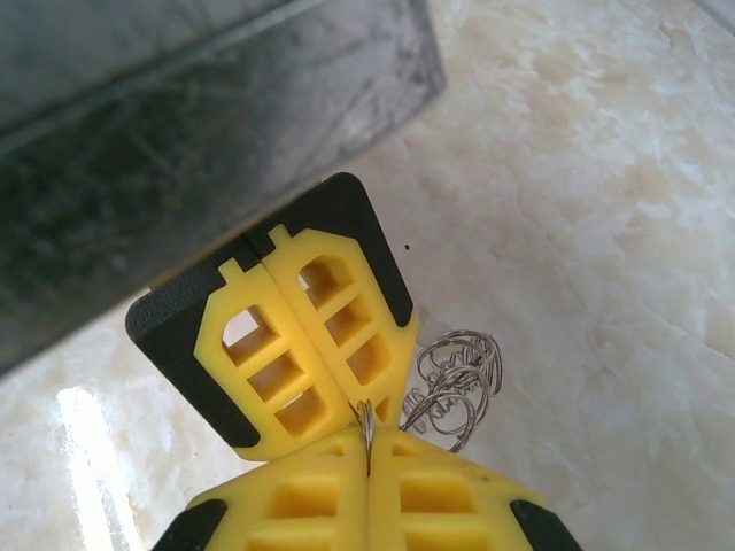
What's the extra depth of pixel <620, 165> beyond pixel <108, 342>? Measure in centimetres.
About 8.8 cm.
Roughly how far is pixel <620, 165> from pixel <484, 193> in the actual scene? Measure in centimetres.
Around 12.0 cm.
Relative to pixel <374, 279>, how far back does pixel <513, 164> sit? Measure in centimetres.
Depth difference is 24.7 cm.
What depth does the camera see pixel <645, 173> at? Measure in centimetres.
That's 35.5 cm.
